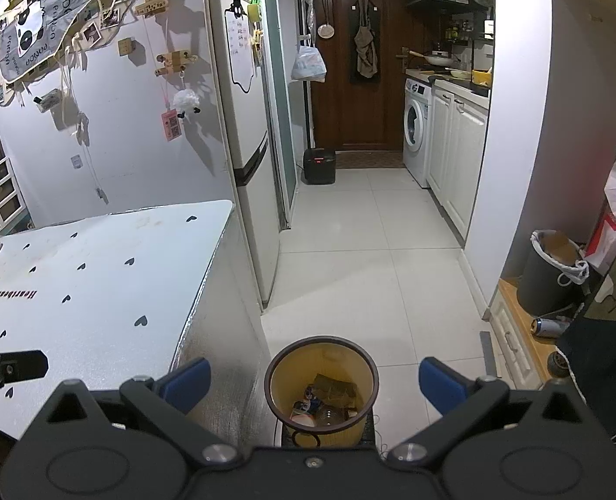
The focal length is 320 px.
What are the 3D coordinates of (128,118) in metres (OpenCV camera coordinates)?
(-0.652, -0.494, 0.986)

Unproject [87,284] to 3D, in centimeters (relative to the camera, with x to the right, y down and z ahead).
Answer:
(-50.5, 6.7, 61.5)

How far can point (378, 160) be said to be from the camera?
3.037 metres

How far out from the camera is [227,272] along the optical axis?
28.34 inches

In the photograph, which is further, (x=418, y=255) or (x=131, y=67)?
(x=418, y=255)

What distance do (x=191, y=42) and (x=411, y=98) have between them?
2078 millimetres

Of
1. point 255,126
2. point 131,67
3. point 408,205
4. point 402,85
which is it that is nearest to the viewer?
point 131,67

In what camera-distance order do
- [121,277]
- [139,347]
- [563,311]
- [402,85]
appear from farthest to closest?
1. [402,85]
2. [563,311]
3. [121,277]
4. [139,347]

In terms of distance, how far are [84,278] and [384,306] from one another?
128.5 cm

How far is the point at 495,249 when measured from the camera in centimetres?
129.4

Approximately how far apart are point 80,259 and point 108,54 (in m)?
0.739

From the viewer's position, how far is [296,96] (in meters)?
2.593

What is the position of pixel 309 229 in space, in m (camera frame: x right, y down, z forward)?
(0.007, -0.135, 2.133)

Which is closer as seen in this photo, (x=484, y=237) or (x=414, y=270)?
(x=484, y=237)

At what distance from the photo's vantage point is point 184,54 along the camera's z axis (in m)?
0.850

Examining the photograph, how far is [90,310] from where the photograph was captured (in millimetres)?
542

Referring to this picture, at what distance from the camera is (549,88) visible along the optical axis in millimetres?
752

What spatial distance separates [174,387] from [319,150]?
277.0cm

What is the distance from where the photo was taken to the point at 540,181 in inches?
37.55

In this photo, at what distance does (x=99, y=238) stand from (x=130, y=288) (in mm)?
314

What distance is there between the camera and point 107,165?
43.03 inches

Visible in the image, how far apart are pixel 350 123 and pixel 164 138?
7.826 ft

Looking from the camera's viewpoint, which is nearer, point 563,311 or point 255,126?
point 563,311
